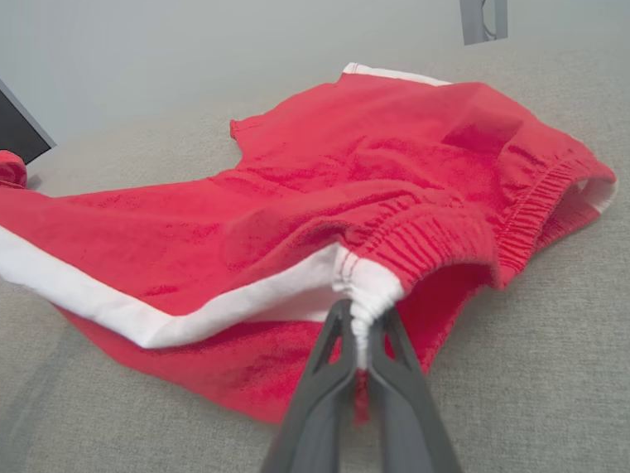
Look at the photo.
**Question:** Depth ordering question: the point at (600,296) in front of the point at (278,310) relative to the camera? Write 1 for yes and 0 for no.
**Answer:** 0

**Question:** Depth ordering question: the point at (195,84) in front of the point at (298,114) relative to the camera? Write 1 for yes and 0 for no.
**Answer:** 0

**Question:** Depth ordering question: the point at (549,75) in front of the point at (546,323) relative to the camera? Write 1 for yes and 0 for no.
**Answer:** 0

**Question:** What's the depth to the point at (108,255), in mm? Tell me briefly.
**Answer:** Approximately 197 millimetres.

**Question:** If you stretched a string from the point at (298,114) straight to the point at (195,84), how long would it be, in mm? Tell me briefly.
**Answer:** ~564 millimetres

